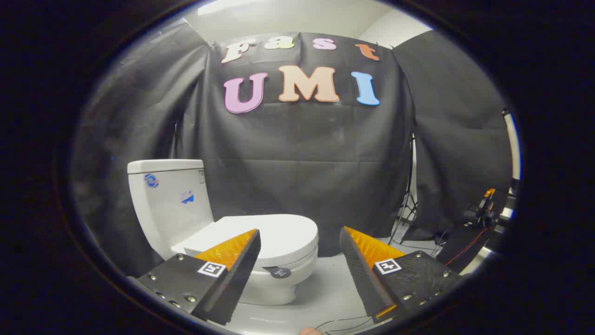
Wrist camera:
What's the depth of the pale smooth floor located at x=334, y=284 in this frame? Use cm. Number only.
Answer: 56.9
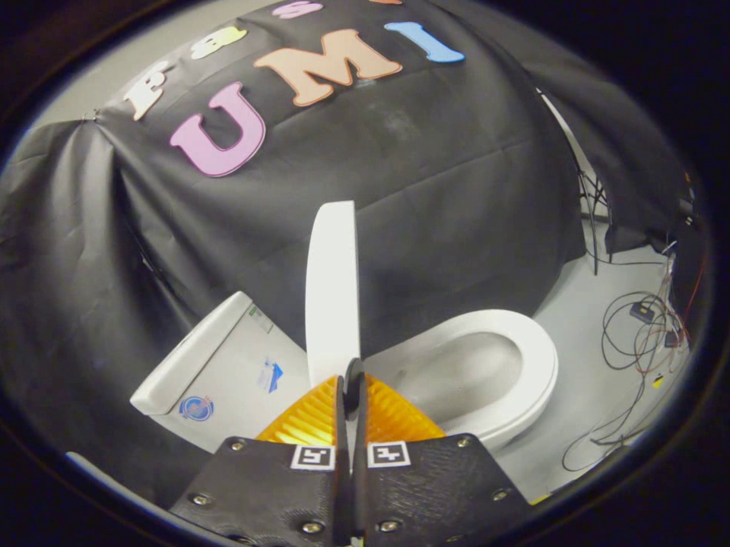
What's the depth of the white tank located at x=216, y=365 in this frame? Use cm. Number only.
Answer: 29.6
